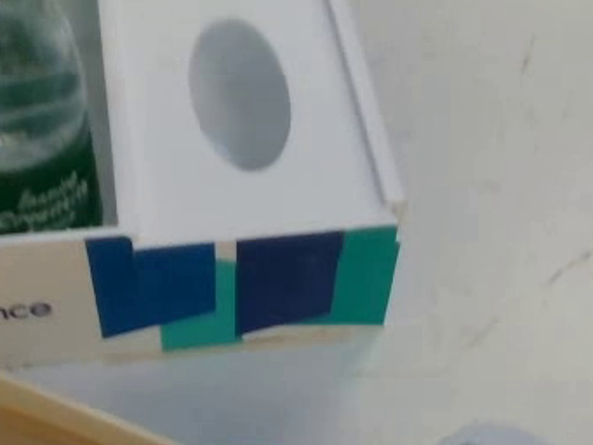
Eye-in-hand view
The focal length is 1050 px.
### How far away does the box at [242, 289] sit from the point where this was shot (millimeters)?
414mm

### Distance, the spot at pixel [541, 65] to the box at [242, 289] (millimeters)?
240mm

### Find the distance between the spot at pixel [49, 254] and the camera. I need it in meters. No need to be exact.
0.38m

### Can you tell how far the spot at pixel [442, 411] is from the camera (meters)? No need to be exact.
0.43m

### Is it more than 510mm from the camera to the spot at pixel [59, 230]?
no

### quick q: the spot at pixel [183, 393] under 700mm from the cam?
yes

